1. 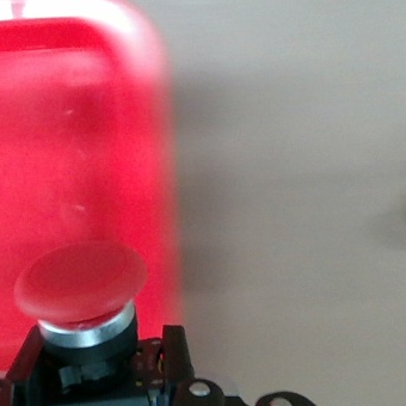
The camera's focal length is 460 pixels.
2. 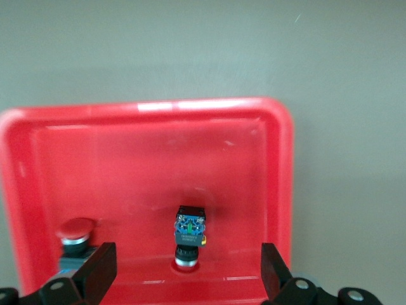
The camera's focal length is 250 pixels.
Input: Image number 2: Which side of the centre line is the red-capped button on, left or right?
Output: left
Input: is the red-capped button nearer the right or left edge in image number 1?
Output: left
